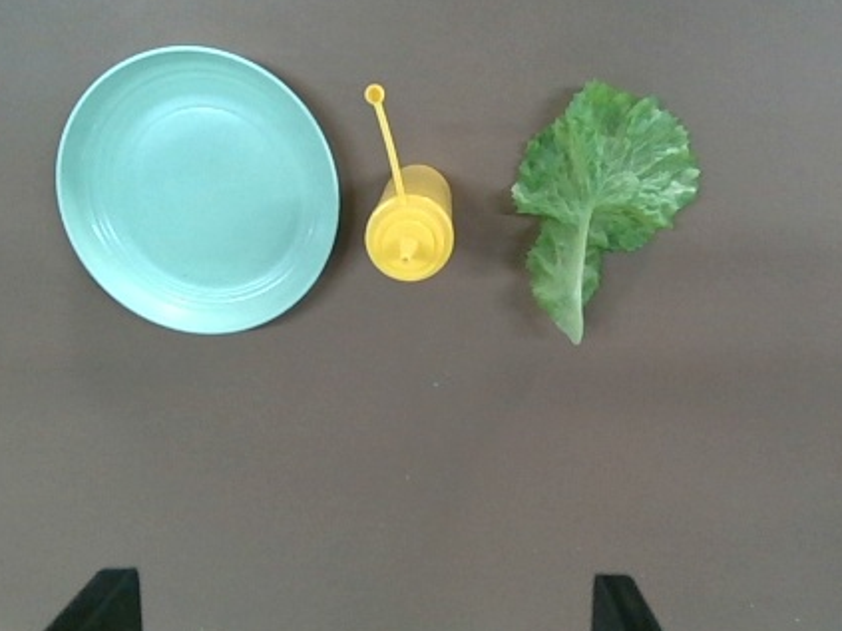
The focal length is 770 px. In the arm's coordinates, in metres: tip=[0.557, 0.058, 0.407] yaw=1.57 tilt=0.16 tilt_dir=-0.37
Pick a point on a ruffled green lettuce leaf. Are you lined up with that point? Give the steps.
Ruffled green lettuce leaf: at (598, 190)
Where the gripper would land: (436, 246)
Gap right in the picture ≈ 0.111 m
Gap up in the picture ≈ 0.042 m
Picture right, in the arm's axes = (cos(yaw), sin(yaw)) = (cos(1.57), sin(1.57)) = (0.001, 1.000)
Picture up, in the arm's axes = (-sin(yaw), cos(yaw)) = (-1.000, 0.001)
Move = gap right × picture right + gap up × picture up = 0.111 × (0.001, 1.000) + 0.042 × (-1.000, 0.001) = (-0.042, 0.111) m
Goal = tip + move = (0.557, 0.058) + (-0.042, 0.111) = (0.515, 0.169) m
Distance to move = √((-0.042)² + 0.111²) = 0.119 m
Lined up (within 0.02 m)? 0.119 ≥ 0.02, so no
